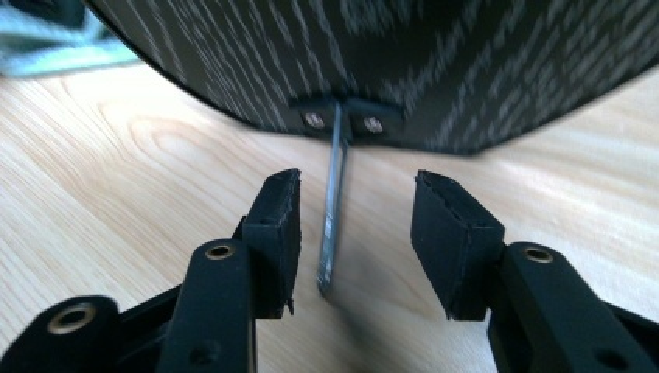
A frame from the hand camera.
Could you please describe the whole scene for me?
Two black gripper fingers reach in from the bottom corners, on either side of a thin metal rod. The rod extends from a small bracket with two screws on a dark object with light streaks and a curved edge. Beneath them is a light surface with a wood-grain pattern, and something pale blue-green is blurred in the top left corner.
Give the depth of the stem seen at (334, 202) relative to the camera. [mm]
The stem seen at (334, 202) appears at a camera distance of 137 millimetres.
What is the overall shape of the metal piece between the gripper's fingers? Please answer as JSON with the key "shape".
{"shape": "thin straight rod"}
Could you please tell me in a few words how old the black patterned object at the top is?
Its age can't be told from the photo.
